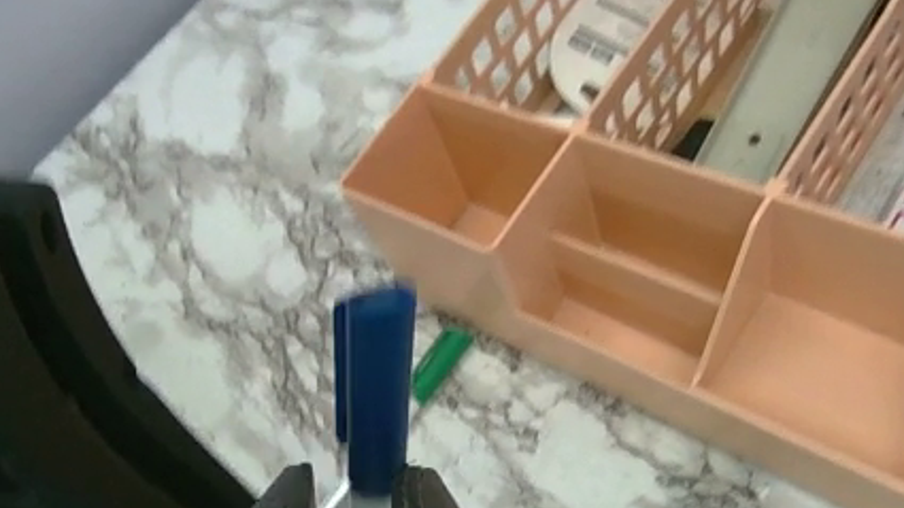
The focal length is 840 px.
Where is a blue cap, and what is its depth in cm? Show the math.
Position in the image: (379, 319)
Edges: (337, 391), (409, 391)
Apparent size = 409 - 337 = 72 px
Real size: about 1.2 cm
Depth = focal length * real size / apparent size = 840 * 1.2 / 72 = 14.0 cm
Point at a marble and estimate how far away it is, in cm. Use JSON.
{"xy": [218, 241], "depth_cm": 49.8}
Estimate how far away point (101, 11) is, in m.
0.604
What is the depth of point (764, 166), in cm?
35.2
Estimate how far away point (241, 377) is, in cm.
44.7
